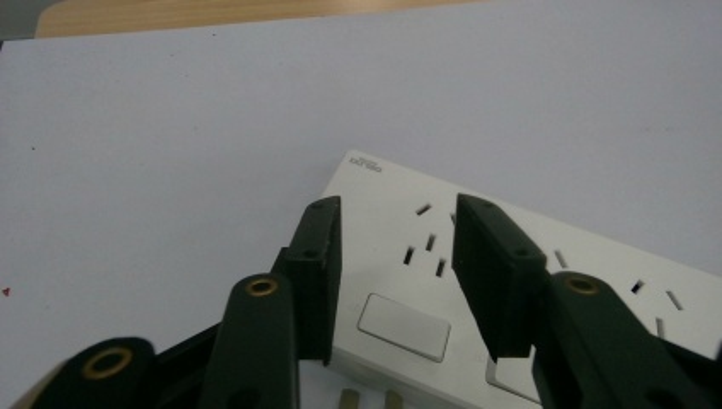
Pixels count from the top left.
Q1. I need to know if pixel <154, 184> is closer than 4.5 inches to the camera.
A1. nope

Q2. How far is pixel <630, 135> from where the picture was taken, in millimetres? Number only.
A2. 240

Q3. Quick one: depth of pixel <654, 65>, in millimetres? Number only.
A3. 297

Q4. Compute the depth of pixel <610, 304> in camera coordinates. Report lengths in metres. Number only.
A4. 0.064

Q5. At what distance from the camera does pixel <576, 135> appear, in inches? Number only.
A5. 9.2

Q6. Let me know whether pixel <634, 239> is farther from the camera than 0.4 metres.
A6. nope

